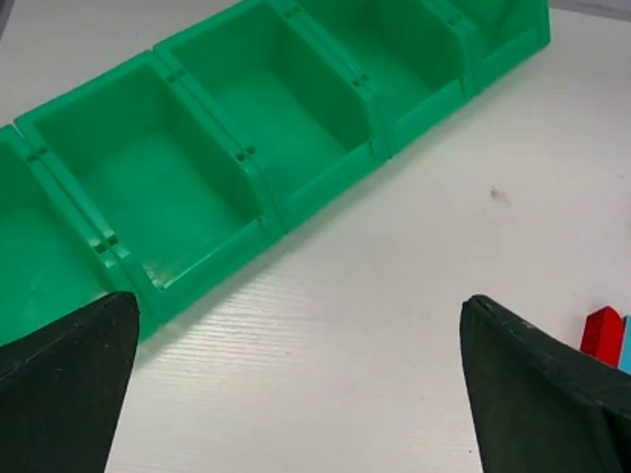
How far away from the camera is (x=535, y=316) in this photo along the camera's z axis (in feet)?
1.703

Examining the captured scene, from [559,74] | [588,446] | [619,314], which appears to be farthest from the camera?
[559,74]

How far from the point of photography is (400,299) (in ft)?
1.667

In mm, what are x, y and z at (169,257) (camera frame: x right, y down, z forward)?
(-119, 18, 488)

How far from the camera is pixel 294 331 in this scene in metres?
0.484

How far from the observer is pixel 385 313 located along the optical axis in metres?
0.501

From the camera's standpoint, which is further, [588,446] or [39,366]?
[39,366]

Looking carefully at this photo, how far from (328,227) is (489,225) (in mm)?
150

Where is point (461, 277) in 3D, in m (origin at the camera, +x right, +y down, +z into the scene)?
(0.128, 0.036, 0.524)

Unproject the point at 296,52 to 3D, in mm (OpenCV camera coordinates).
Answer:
(-17, -161, 525)

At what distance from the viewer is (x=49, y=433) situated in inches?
3.99

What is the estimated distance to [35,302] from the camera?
45.8 centimetres

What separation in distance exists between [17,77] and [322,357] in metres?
0.372

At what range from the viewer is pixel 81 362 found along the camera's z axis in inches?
4.52

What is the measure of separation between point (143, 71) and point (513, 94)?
372 millimetres

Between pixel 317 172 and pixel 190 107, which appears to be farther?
pixel 317 172

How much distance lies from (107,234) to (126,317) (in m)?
0.285

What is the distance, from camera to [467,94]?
0.565 metres

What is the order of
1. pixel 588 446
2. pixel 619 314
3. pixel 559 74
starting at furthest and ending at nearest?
pixel 559 74 > pixel 619 314 > pixel 588 446

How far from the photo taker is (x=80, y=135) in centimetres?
47.9

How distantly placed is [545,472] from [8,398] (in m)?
0.082

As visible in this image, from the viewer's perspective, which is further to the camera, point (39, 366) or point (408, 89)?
point (408, 89)

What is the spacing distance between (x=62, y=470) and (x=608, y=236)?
22.11 inches
